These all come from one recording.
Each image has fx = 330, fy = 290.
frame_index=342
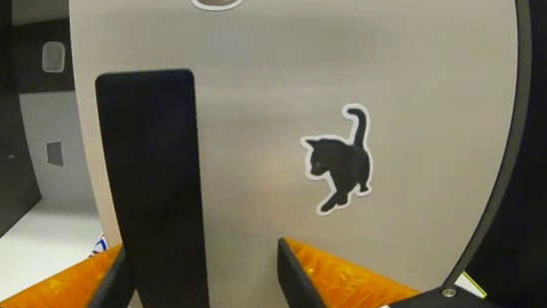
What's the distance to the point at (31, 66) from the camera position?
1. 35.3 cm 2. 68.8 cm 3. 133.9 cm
1. 35.3 cm
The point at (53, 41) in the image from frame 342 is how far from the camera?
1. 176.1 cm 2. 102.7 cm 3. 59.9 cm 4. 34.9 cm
4. 34.9 cm
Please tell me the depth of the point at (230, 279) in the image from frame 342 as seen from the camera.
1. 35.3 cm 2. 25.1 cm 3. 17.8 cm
3. 17.8 cm
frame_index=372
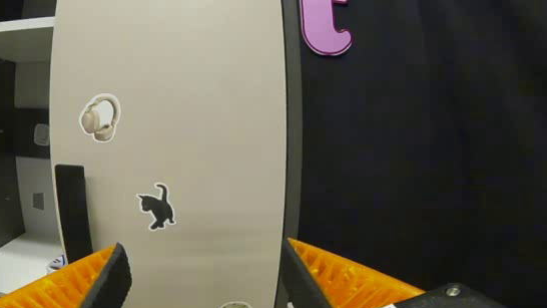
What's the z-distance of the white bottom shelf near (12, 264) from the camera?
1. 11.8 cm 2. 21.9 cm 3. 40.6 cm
3. 40.6 cm
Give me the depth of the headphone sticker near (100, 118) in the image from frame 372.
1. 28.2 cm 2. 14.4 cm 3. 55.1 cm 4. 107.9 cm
1. 28.2 cm
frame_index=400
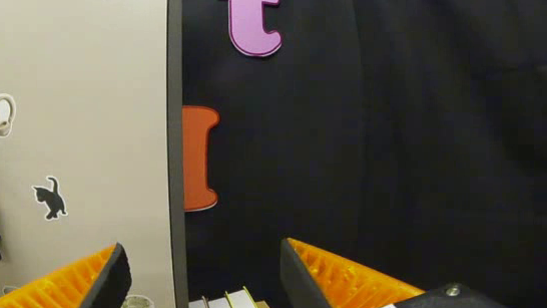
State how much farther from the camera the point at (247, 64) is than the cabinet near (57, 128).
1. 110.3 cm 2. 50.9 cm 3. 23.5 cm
2. 50.9 cm
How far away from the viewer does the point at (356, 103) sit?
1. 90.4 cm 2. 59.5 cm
1. 90.4 cm
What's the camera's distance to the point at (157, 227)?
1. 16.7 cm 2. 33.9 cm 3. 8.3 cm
2. 33.9 cm
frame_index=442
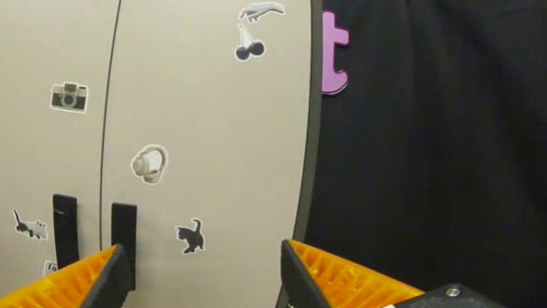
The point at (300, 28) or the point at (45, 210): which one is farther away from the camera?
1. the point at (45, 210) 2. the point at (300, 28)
2. the point at (300, 28)
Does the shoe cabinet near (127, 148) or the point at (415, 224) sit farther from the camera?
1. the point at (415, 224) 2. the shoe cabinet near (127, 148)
1. the point at (415, 224)
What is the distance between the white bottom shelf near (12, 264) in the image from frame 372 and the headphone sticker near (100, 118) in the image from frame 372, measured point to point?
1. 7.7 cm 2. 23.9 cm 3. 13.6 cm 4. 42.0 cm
4. 42.0 cm
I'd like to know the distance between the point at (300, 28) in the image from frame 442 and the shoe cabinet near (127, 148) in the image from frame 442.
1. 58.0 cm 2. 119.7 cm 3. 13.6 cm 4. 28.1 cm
4. 28.1 cm
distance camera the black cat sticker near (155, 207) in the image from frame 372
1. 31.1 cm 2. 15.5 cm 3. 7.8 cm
1. 31.1 cm
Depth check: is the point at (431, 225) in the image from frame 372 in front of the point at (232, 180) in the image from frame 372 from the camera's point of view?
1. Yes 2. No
2. No
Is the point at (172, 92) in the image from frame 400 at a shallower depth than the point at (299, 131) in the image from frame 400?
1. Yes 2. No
1. Yes
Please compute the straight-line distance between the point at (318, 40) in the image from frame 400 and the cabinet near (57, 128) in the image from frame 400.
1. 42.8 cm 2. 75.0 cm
2. 75.0 cm
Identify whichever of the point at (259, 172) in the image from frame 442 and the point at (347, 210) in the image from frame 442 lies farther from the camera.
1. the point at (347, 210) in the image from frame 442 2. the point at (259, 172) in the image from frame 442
1. the point at (347, 210) in the image from frame 442
